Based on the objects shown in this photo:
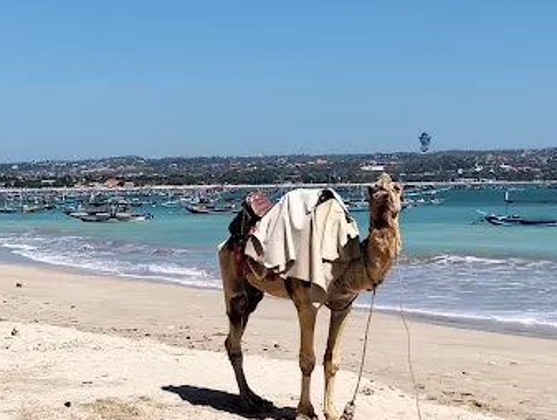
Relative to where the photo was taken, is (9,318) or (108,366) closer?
(108,366)

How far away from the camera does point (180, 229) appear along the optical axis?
202 feet

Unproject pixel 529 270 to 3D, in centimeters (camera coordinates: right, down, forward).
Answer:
(700, 168, 2933)

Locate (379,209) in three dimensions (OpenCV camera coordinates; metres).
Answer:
(0.76, -0.01, 7.92)

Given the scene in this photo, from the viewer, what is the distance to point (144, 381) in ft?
32.4

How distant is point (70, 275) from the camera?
2865 cm

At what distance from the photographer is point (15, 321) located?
1545cm

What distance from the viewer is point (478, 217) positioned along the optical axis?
71692mm

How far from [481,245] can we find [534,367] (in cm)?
2866

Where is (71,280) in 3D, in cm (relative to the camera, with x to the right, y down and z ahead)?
(-518, 176, 2651)

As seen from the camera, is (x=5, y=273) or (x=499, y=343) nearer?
(x=499, y=343)

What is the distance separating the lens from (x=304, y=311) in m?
8.29

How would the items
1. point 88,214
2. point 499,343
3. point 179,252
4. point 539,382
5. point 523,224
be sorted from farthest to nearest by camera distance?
point 88,214 > point 523,224 > point 179,252 > point 499,343 > point 539,382

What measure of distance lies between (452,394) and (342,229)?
10.8 feet

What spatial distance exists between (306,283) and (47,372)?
3.14 m

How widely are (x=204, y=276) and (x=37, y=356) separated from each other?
1767 centimetres

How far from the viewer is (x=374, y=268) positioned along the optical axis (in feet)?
26.5

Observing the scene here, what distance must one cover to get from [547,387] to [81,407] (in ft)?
17.6

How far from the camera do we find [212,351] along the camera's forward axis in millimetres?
12704

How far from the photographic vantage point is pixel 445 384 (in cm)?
1145

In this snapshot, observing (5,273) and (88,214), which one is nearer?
(5,273)

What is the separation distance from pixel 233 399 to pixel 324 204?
6.95ft

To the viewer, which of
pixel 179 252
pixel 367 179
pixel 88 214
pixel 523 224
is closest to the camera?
pixel 367 179
